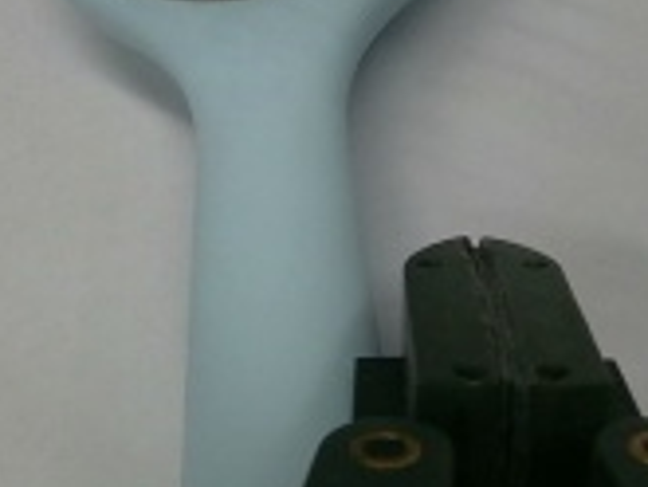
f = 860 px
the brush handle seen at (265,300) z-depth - 95 mm
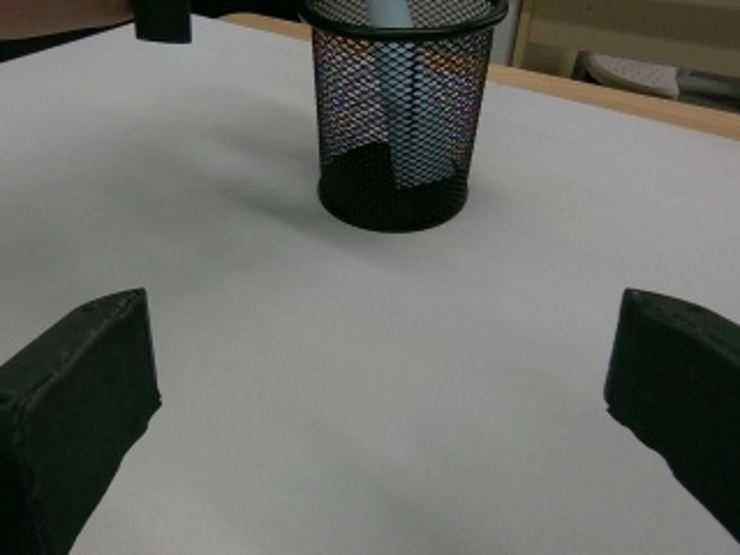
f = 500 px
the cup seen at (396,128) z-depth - 223 mm
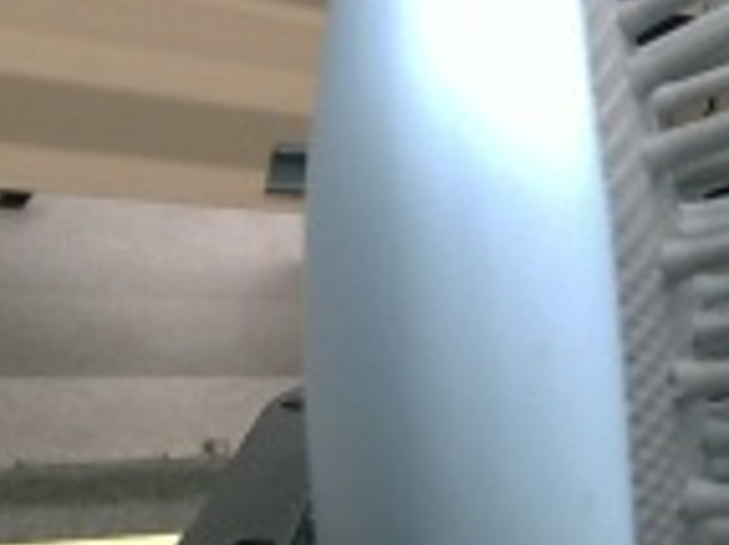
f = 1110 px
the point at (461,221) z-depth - 64 mm
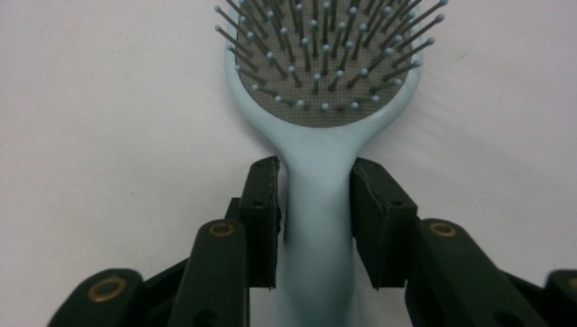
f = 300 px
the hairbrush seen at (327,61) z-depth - 89 mm
